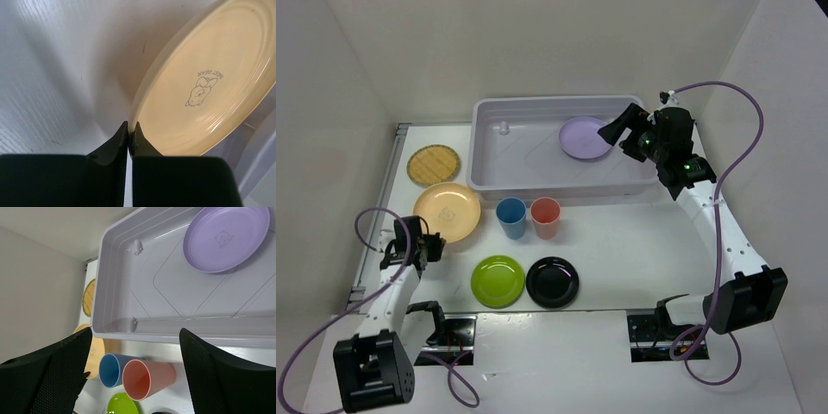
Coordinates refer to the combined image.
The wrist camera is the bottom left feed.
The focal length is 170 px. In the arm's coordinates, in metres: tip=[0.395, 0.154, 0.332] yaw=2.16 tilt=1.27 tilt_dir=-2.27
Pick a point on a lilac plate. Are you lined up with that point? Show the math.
Lilac plate: pixel (224, 239)
Where the gripper would land, going straight down: (233, 348)
Error right in the picture ≈ 0.020 m, after correcting for the viewing angle (in raw pixels, the point is left of the landing spot)
Error up in the picture ≈ 0.268 m
Picture right, in the arm's axes = (cos(yaw), sin(yaw)) = (cos(2.16), sin(2.16)) = (-0.556, 0.831)
Picture up, in the arm's axes = (-sin(yaw), cos(yaw)) = (-0.831, -0.556)
Move = error right × picture right + error up × picture up = 0.020 × (-0.556, 0.831) + 0.268 × (-0.831, -0.556) = (-0.234, -0.132) m
Goal = tip + move = (0.395, 0.154) + (-0.234, -0.132) = (0.161, 0.022) m
Length of the move = √((-0.234)² + (-0.132)²) = 0.269 m
Lined up (within 0.02 m)? 0.269 ≥ 0.02, so no
